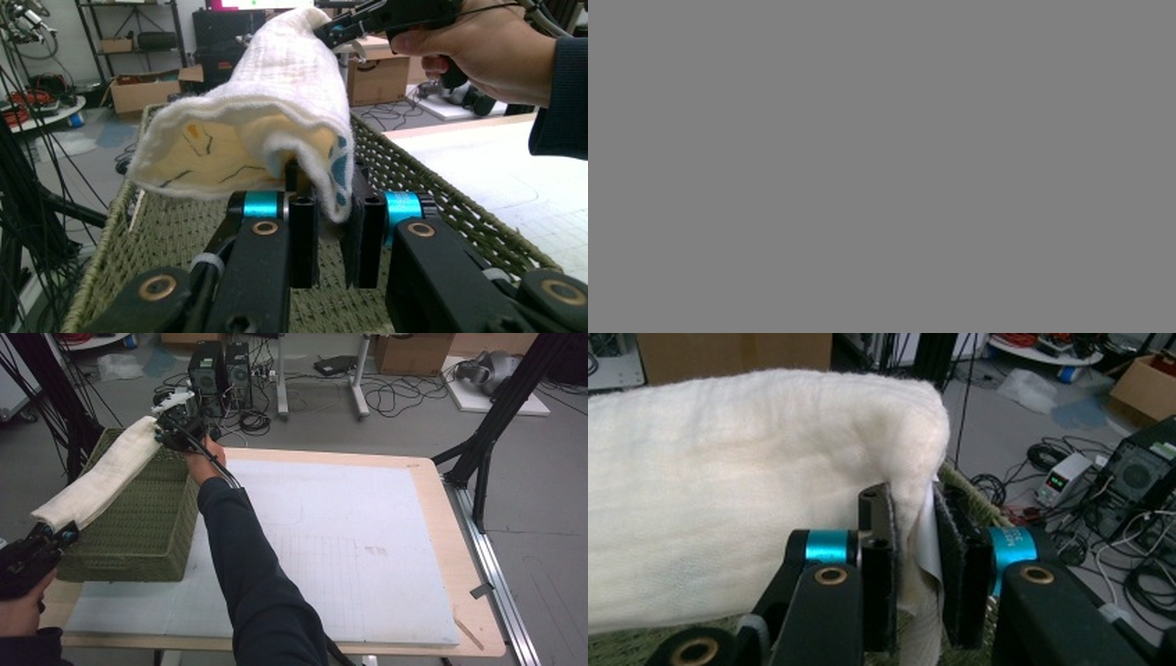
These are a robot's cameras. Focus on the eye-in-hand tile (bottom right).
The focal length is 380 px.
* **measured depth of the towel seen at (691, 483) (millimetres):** 128
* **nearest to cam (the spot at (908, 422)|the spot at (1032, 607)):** spot at (1032, 607)
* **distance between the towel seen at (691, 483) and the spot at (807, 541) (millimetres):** 68
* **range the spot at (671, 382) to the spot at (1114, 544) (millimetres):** 1816
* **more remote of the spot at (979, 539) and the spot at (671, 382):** spot at (671, 382)
